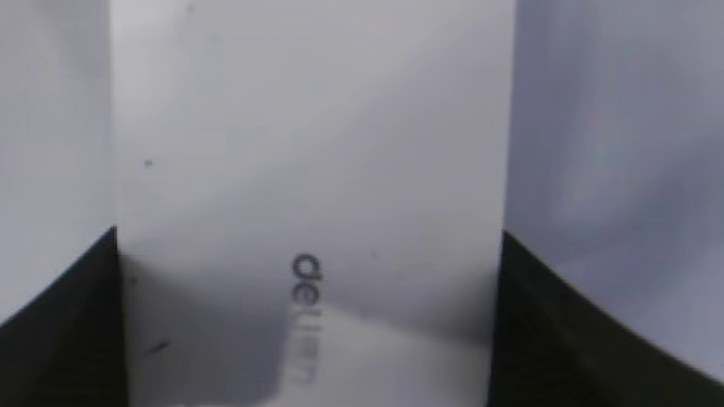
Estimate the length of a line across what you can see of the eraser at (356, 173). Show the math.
Physical size ≈ 6.1 cm
Opposite edges: (117, 173), (506, 173)
Apparent size = 506 - 117 = 389 px
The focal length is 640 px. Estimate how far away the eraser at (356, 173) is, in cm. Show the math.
Depth = focal length · physical size / apparent size = 640 · 6.1 / 389 = 10.0 cm
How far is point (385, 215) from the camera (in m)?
0.100
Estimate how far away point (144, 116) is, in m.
0.099
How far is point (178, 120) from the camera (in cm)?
9.9
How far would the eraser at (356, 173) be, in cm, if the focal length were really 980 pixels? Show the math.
Depth = focal length · physical size / apparent size = 980 · 6.1 / 389 = 15.4 cm
